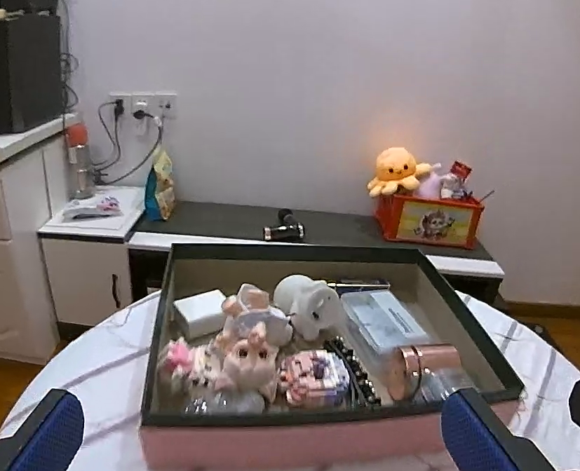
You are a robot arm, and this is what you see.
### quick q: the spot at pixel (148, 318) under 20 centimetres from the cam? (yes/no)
No

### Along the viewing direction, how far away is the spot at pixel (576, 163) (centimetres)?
151.6 centimetres

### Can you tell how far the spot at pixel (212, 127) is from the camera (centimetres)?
145.3 centimetres

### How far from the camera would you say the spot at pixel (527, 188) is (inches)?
61.6 inches

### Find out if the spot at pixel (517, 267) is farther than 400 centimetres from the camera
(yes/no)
No

